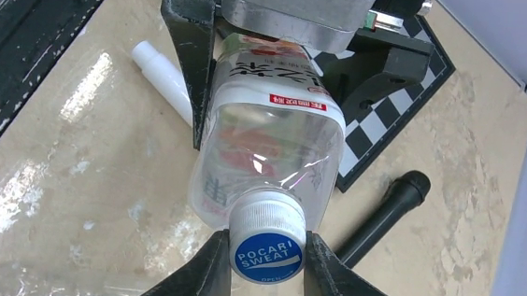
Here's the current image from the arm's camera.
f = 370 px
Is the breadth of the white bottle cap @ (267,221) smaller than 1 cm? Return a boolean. False
